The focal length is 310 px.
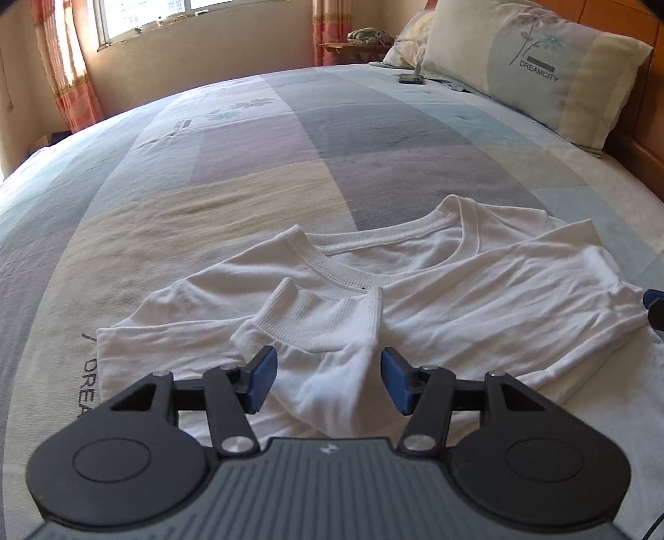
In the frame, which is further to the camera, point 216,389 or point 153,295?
point 153,295

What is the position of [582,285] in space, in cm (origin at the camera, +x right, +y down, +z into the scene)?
(22.6, 0.5, 20.7)

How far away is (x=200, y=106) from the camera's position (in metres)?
0.529

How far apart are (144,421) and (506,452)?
0.280 feet

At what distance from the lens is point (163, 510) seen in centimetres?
3.8

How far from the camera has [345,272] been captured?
8.83 inches

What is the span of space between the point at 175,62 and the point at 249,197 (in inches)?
82.97

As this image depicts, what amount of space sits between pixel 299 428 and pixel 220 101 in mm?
644

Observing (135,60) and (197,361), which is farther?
(135,60)

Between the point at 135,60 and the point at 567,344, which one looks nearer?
the point at 567,344

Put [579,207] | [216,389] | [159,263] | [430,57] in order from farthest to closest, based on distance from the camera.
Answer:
[430,57], [579,207], [159,263], [216,389]

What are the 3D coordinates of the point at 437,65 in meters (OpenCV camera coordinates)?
(0.342, -0.678, 0.757)

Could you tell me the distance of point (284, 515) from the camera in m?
0.042

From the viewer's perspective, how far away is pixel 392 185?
31.0 centimetres

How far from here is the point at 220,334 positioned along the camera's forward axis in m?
0.175

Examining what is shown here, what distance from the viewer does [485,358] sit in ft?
0.561

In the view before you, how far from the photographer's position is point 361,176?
1.049 feet

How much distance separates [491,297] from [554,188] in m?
0.305

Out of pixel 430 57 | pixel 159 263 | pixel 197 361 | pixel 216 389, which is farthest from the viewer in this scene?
pixel 430 57

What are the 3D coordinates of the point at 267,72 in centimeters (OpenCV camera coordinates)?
(-42.9, -145.0, 178.2)

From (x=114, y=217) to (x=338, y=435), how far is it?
0.305 m

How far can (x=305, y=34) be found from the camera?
163.8 cm

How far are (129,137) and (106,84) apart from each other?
193.6cm
